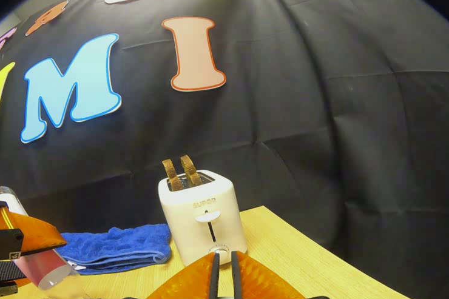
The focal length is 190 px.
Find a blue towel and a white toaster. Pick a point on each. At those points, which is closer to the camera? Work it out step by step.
Blue towel: at (121, 250), depth ≈ 35.1 cm
White toaster: at (201, 212), depth ≈ 28.8 cm
Compare the depths: 28.8 < 35.1
Answer: white toaster
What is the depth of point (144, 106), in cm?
45.7
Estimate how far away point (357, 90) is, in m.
0.347
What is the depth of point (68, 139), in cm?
38.7
